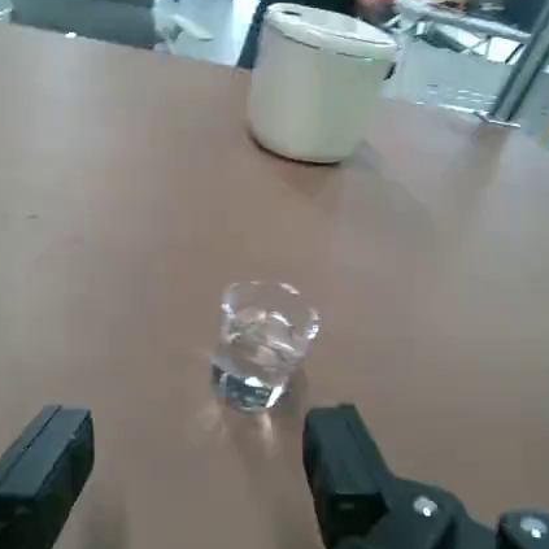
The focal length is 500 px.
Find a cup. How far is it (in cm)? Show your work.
Position in the image: (248, 365)
Endpoints: (220, 339), (306, 354)
Size in pixels = √((306 - 220)² + (354 - 339)²) = 87 px
Real size ≈ 4.7 cm
Depth = focal length × real size / size in pixels = 500 × 4.7 / 87 = 27.0 cm
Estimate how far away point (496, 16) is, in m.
2.60
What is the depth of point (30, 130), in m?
0.48
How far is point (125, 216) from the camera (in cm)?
40.3
